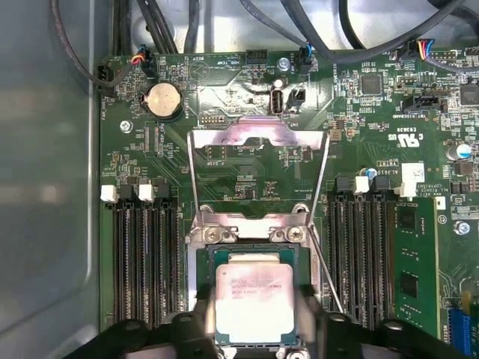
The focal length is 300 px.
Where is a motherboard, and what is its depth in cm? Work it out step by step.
Position in the image: (397, 111)
Endpoints: (287, 345), (292, 51)
Span in pixels = sqrt((292 - 287)^2 + (345 - 51)^2) = 294 px
True span: about 16.6 cm
Depth = focal length * true span / span in pixels = 300 * 16.6 / 294 = 16.9 cm
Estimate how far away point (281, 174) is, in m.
0.174
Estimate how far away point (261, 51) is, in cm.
17.4
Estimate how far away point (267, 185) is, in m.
0.173
